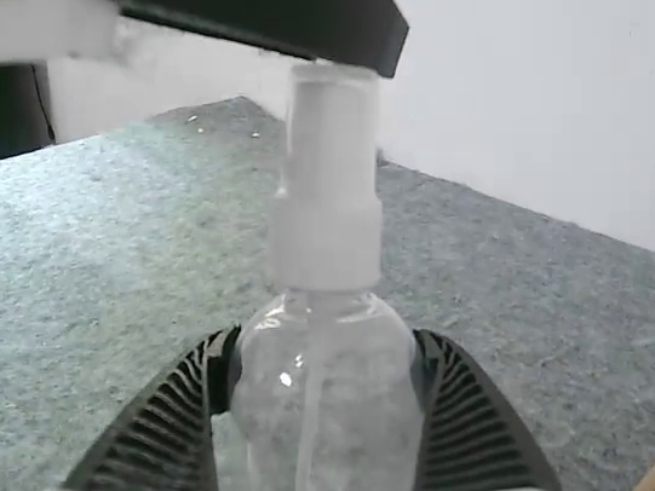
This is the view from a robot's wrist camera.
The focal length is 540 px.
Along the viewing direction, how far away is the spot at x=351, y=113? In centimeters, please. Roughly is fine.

Looks like 10 cm.

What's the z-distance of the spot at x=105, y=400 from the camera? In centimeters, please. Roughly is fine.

Roughly 28 cm.

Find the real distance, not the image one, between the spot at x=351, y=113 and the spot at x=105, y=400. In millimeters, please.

Just about 231 mm.

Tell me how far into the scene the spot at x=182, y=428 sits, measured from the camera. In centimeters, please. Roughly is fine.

10 cm from the camera.

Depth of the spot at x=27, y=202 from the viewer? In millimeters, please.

Depth: 434 mm.

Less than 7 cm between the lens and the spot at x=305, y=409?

no

